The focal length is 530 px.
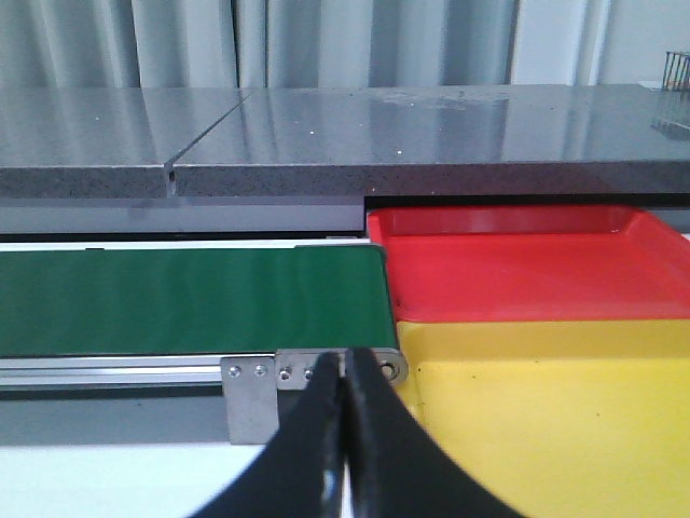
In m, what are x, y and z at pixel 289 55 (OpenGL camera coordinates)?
(-0.114, 0.417, -1.167)

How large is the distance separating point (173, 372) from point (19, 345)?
99 millimetres

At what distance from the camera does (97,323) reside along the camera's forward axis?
1.176 feet

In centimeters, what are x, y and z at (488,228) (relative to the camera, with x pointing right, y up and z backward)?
(17.8, 2.2, -64.1)

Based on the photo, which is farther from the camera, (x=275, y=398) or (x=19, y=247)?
(x=19, y=247)

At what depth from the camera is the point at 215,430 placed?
0.363 metres

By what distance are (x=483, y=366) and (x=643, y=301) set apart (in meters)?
0.194

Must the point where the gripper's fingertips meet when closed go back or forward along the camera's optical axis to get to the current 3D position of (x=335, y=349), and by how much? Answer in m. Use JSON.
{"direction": "forward", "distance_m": 0.211}

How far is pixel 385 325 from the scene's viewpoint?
350mm

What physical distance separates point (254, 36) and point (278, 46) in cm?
5.3

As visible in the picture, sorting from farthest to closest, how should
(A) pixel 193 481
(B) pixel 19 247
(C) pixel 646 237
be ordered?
(B) pixel 19 247, (C) pixel 646 237, (A) pixel 193 481

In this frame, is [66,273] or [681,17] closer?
[66,273]

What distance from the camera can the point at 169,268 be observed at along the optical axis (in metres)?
0.431

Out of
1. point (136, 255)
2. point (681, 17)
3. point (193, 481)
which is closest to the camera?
point (193, 481)

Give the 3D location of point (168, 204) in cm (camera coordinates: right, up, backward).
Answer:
(-20.6, 5.0, -63.6)

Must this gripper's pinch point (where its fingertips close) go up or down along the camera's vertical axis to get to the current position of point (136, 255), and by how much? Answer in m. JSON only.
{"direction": "up", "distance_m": 0.025}

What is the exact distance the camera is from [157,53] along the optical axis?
1.169 m

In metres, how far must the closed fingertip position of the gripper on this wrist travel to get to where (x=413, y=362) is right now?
0.310

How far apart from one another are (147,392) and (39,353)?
0.286 ft

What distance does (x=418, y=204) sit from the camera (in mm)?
644

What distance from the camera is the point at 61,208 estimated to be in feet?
2.092

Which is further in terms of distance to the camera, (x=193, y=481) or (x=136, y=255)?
(x=136, y=255)

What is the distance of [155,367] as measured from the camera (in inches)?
13.07

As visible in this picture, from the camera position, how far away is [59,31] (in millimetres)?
1153

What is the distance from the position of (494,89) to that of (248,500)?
1.148 meters

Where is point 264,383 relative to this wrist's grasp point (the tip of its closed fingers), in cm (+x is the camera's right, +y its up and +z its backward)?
(-5.1, -5.3, -21.4)

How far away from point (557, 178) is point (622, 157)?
0.079 m
